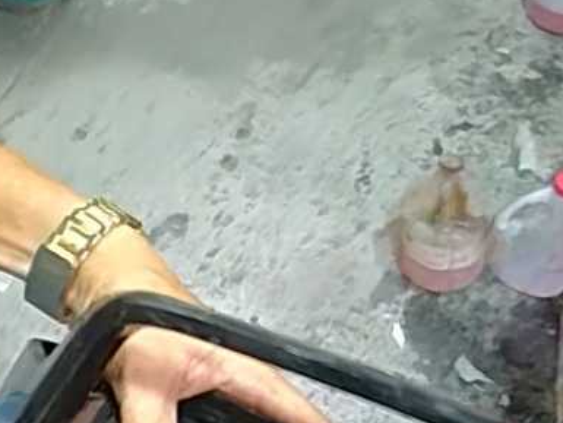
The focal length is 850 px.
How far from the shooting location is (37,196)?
15.11 inches

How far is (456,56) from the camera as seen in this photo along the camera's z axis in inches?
71.16

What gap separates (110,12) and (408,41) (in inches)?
26.80

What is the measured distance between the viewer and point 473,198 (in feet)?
4.438

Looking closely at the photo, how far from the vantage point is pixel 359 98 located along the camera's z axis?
68.58 inches

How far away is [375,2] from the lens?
74.91 inches

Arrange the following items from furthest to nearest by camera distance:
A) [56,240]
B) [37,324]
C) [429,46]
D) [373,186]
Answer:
[429,46]
[373,186]
[37,324]
[56,240]

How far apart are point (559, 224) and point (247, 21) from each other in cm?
86.8

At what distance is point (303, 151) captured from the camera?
171.4 cm

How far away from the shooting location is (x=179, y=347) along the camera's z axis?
0.358 metres

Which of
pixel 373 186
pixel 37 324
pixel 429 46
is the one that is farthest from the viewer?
pixel 429 46

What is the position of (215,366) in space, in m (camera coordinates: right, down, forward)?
(-0.027, 0.064, 0.359)

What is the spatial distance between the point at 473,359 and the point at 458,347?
31mm

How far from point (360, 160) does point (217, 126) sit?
0.300 meters

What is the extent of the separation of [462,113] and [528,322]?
0.468 meters

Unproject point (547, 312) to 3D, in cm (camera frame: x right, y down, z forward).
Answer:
(46.7, 17.7, 146.8)

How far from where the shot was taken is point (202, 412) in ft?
1.161

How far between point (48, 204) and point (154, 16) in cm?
161.8

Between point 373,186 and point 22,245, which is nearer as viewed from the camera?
point 22,245

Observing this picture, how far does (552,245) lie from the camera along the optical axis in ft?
4.634

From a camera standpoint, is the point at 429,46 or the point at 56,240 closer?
the point at 56,240

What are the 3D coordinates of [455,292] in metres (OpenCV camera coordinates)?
(0.308, 0.142, 1.488)
